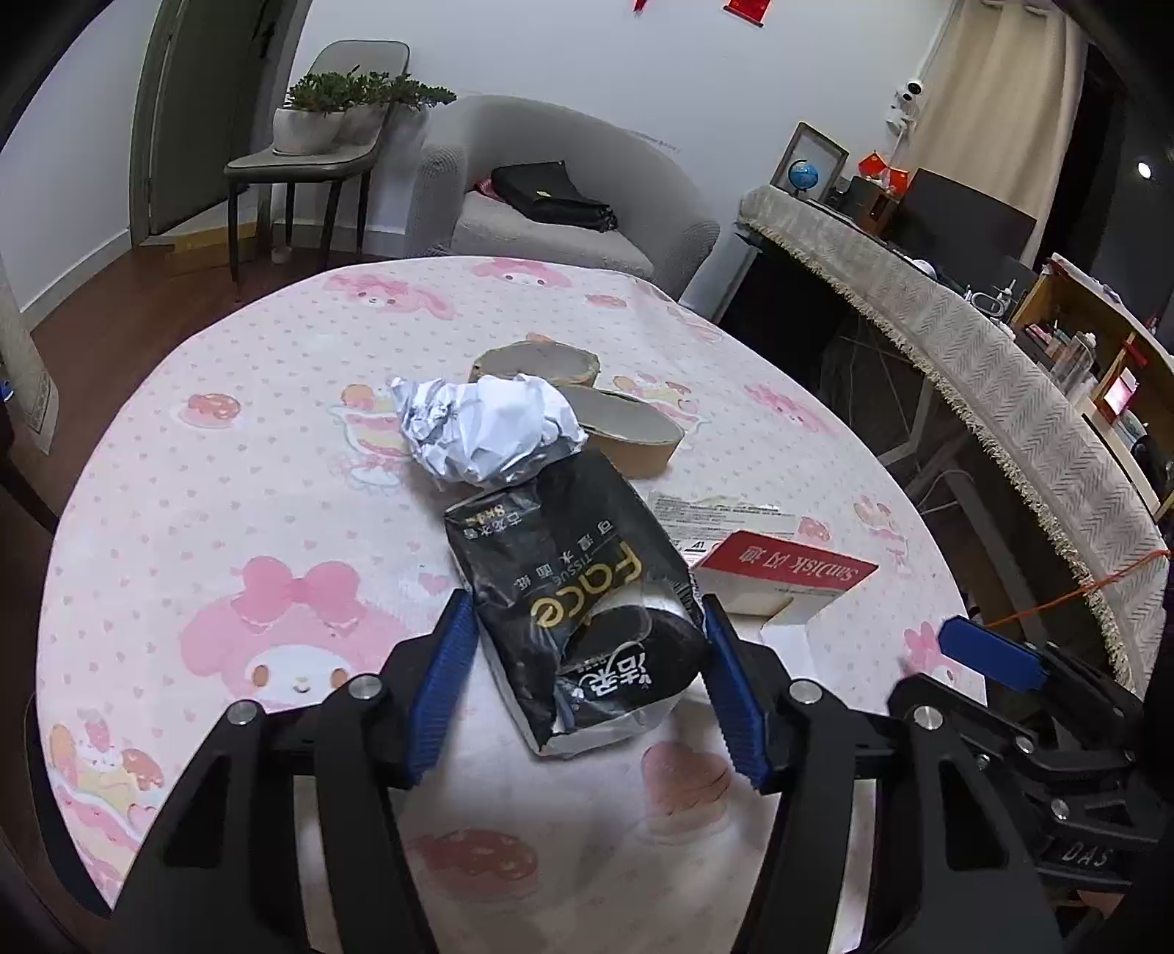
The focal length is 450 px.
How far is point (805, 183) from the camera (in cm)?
118.2
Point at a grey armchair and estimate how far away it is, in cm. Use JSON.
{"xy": [666, 236], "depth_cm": 95.7}
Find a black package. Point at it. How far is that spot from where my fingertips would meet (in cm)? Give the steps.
Where the fingertips would meet: at (582, 603), depth ~ 13.1 cm
Black package: at (544, 548), depth ~ 11.8 cm
Forward = object depth - fingertip depth = 11.8 - 13.1 = -1.3 cm
Right of the fingertips ~ -1.0 cm
Down from the fingertips ~ -1.8 cm
Total distance = sqrt(forward**2 + right**2 + down**2) = sqrt((-1.3)**2 + (-1.0)**2 + (-1.8)**2) = 2.4 cm
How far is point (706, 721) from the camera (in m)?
0.126
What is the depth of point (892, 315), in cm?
77.8
